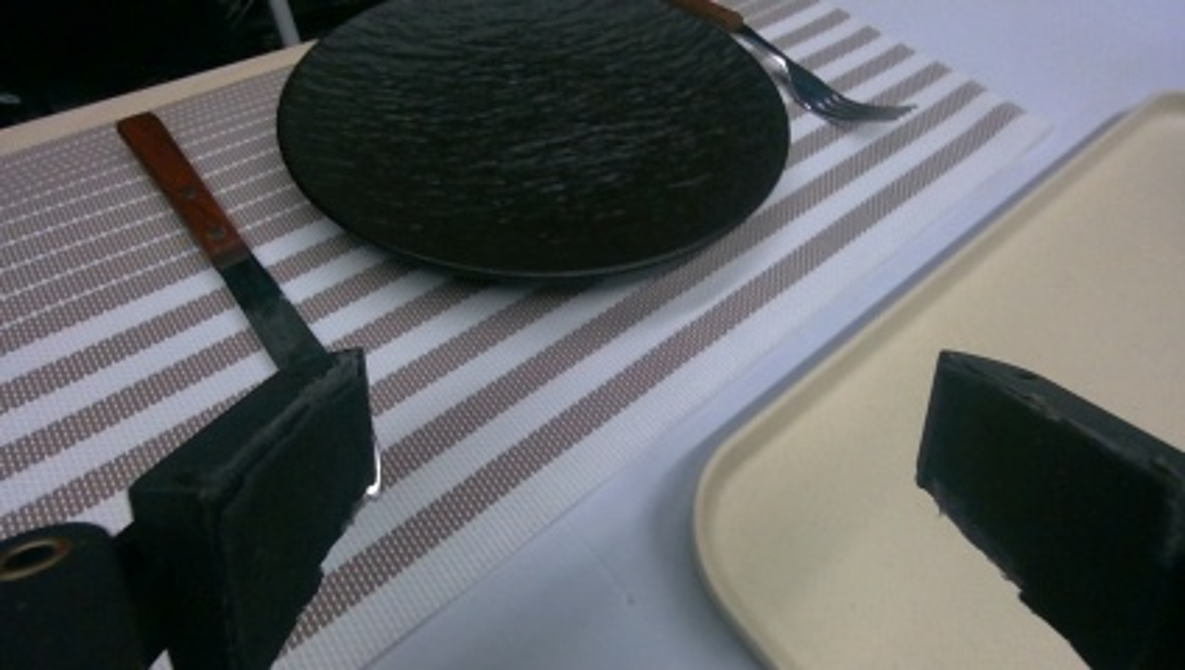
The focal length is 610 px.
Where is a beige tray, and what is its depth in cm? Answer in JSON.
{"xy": [982, 280], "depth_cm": 23.6}
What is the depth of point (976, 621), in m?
0.162
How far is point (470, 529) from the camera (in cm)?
16.9
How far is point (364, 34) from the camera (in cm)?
27.6
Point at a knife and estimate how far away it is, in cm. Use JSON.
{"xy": [224, 252], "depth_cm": 21.5}
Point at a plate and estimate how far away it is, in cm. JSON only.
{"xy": [535, 127], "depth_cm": 26.5}
